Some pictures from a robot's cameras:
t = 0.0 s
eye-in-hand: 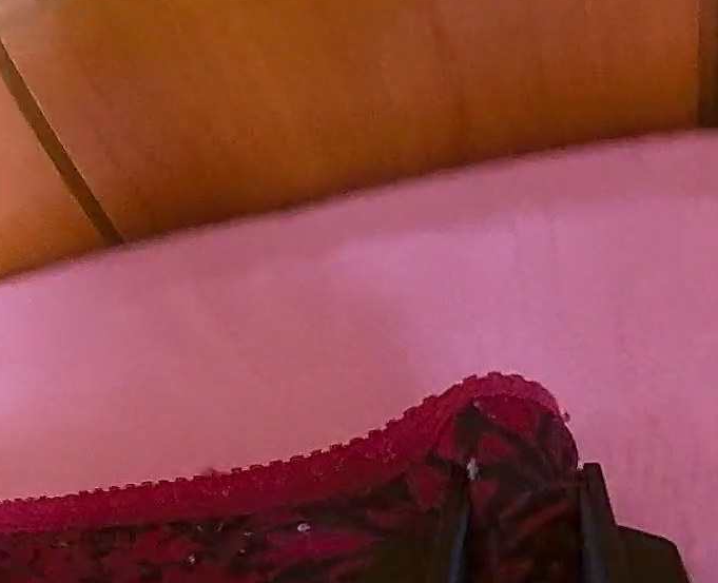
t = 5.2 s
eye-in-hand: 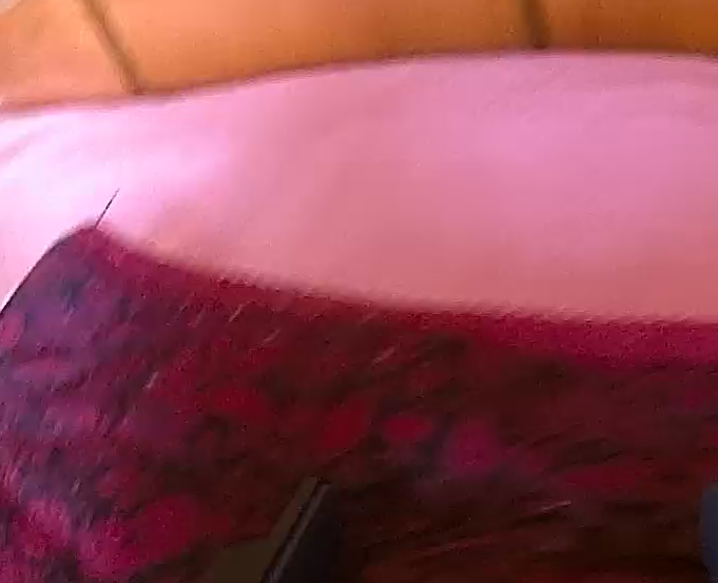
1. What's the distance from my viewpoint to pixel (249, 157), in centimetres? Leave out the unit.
36.6
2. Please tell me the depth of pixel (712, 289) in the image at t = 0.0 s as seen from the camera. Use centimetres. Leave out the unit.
22.3
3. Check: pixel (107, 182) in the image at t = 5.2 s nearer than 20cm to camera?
no
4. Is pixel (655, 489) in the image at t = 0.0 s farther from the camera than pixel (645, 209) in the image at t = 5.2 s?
no
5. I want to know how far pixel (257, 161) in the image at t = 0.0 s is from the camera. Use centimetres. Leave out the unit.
36.6
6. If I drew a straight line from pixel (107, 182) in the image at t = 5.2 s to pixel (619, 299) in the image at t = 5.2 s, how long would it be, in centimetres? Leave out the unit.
35.0
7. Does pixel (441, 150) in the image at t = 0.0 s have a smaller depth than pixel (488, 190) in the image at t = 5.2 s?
no
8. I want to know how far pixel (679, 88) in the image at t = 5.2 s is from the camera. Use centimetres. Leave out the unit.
28.2
